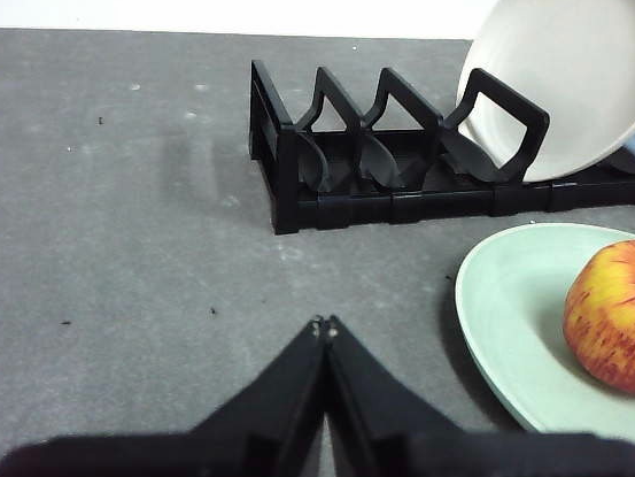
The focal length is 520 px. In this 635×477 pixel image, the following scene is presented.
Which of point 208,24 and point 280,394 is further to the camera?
point 208,24

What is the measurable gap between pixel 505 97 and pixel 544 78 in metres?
0.050

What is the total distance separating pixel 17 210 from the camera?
0.342 meters

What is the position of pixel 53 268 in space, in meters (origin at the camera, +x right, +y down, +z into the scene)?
(-0.152, 0.017, 0.304)

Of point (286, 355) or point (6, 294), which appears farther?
point (6, 294)

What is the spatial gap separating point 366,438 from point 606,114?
367mm

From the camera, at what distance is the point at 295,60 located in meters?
0.646

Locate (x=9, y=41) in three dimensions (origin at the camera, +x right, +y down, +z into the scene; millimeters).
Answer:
(-348, -222, 592)

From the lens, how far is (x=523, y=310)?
0.306 metres

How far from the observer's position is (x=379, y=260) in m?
0.339

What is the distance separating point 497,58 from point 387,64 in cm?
23.3

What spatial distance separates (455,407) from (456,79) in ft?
1.606

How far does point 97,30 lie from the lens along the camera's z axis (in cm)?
66.2

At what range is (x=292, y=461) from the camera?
86mm

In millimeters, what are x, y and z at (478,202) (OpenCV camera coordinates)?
(120, -27, 386)

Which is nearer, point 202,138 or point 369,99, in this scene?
point 202,138

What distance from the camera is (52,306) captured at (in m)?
0.280

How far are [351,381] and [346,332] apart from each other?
2.5cm

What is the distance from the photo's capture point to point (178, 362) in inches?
10.20

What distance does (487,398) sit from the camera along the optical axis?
0.260 metres

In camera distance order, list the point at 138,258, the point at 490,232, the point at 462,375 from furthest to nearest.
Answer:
1. the point at 490,232
2. the point at 138,258
3. the point at 462,375

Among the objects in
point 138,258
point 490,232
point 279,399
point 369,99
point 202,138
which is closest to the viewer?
point 279,399

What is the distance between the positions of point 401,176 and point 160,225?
174 millimetres
